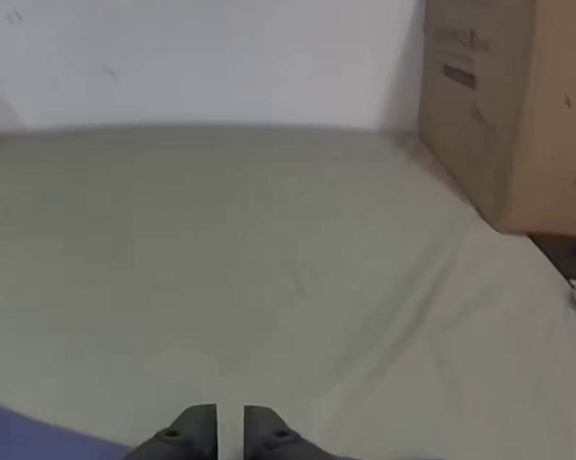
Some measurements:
Can you estimate how far the spot at pixel (79, 454) is from the spot at pixel (417, 104)? Report lengths in mm.
Answer:
They're about 1165 mm apart.
What's the spatial distance between the spot at pixel (524, 72) and the spot at pixel (324, 42)? Report lengths in mm.
Answer:
I get 652 mm.
How far is the spot at pixel (298, 29) located from the spot at pixel (356, 314)? Report lengths in mm.
Answer:
Roughly 891 mm in a straight line.
